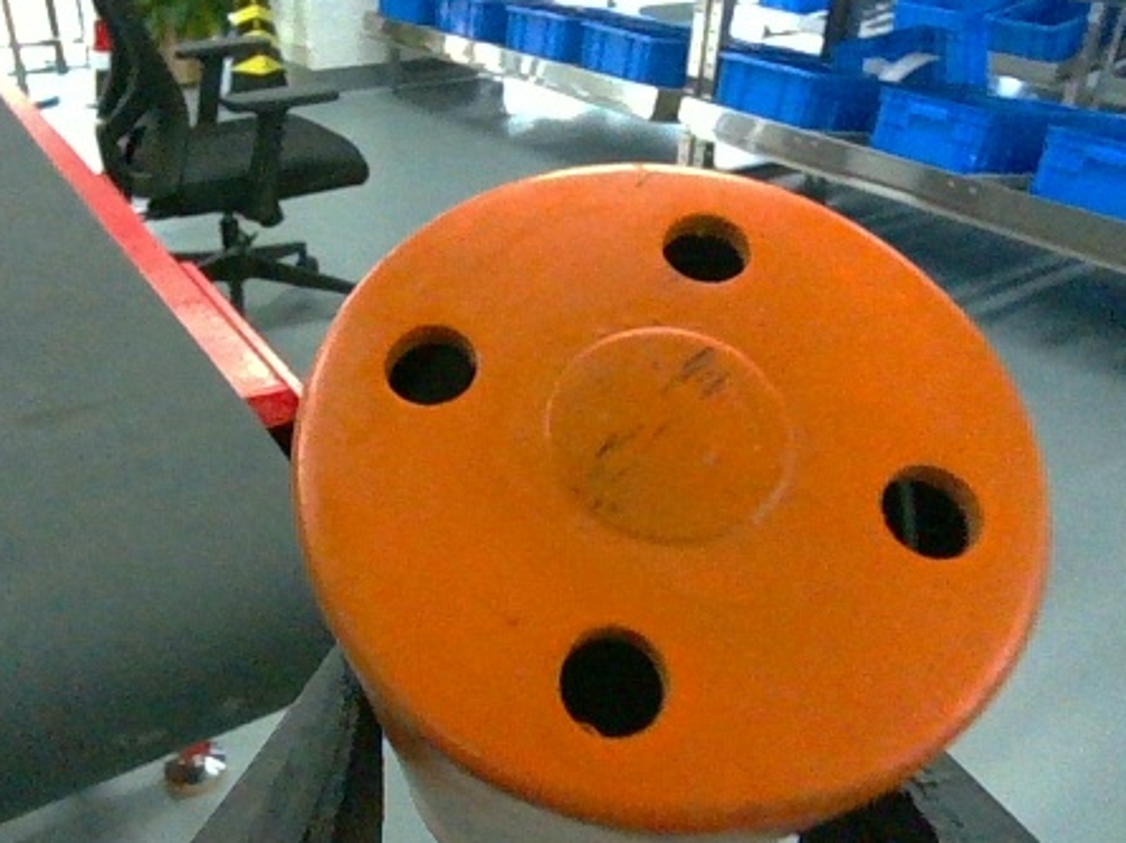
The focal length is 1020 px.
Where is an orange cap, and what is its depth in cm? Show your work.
Pixel: (666, 497)
Opposite edges: (297, 499), (1043, 499)
Size in pixels = 1043 - 297 = 746 px
Real size: about 4.7 cm
Distance from the camera = focal length * real size / size in pixels = 1020 * 4.7 / 746 = 6.4 cm
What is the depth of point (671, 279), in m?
0.068
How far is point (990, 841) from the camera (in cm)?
7.3
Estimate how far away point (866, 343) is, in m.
0.066
